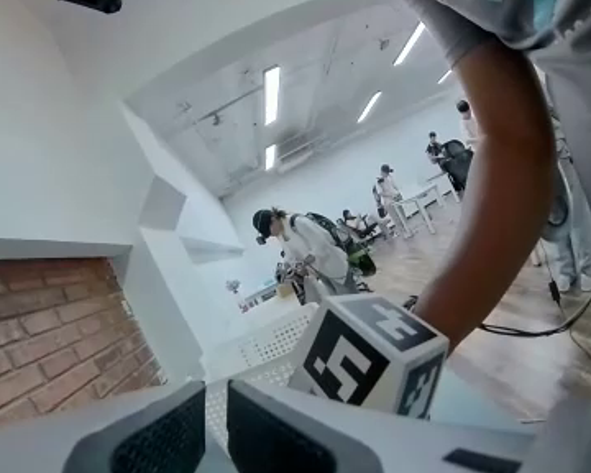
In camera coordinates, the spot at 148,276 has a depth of 815 mm.
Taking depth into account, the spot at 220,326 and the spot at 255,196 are 4204 mm apart.
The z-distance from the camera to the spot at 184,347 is 815 mm.
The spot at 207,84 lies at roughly 2479 mm from the camera.
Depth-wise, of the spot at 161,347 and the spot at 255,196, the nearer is the spot at 161,347.
